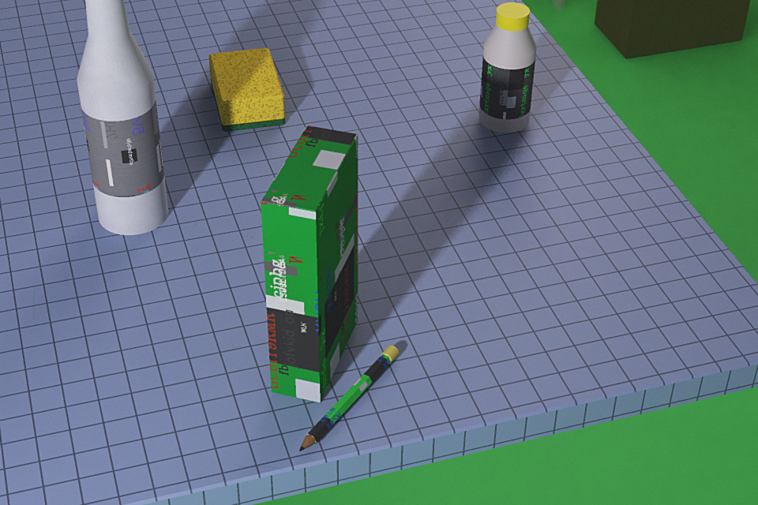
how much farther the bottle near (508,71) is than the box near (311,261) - 32.1cm.
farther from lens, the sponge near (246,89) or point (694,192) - Point (694,192).
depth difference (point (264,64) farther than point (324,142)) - 35.7cm.
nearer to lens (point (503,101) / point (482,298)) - Point (482,298).
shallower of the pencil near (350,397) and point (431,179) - The pencil near (350,397).
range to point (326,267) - 89.7cm.
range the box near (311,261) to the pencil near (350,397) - 12.7cm.
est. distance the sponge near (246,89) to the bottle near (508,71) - 24.5cm.
